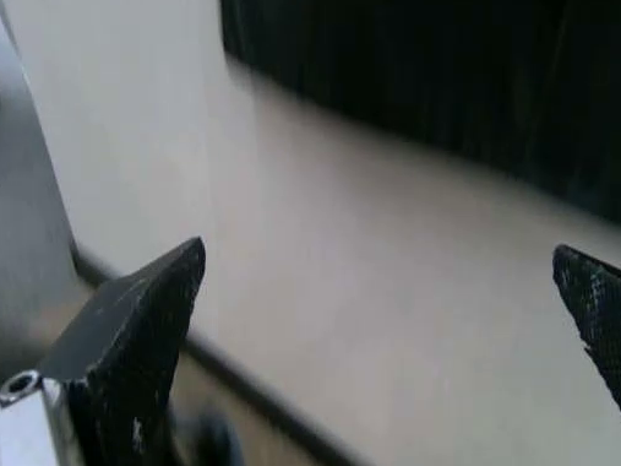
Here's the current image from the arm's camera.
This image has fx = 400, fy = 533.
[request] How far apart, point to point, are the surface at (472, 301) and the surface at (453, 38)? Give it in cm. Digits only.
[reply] 16.2
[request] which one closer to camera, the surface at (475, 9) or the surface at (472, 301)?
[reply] surface at (475, 9)
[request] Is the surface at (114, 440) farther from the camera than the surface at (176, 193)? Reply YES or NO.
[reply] NO
